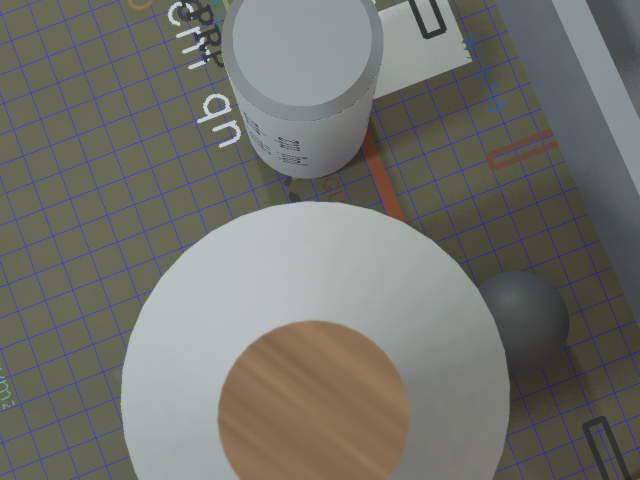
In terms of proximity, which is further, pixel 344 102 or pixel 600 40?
pixel 600 40

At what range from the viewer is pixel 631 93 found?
493 millimetres

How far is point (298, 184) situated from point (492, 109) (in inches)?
3.62

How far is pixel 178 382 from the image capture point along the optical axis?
223mm

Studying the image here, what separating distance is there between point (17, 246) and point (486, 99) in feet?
0.708

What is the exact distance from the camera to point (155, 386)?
23.4cm

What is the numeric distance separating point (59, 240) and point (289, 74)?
0.175 metres

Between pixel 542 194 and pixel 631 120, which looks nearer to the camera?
pixel 631 120

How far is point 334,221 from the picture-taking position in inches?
9.71

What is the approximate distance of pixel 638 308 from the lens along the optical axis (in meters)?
0.477

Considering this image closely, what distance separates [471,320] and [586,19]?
8.52 inches

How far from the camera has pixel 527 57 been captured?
486mm

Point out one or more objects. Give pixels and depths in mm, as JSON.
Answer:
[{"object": "can", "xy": [304, 78], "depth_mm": 361}, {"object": "bottle", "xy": [315, 369], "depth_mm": 176}]

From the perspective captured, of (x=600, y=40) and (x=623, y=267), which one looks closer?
(x=600, y=40)

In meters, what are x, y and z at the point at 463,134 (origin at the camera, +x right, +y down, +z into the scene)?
(0.063, -0.046, 0.495)

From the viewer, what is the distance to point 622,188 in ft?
1.419

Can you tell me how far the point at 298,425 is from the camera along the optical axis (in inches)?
6.90

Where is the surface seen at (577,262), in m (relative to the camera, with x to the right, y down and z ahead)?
(0.112, 0.010, 0.490)
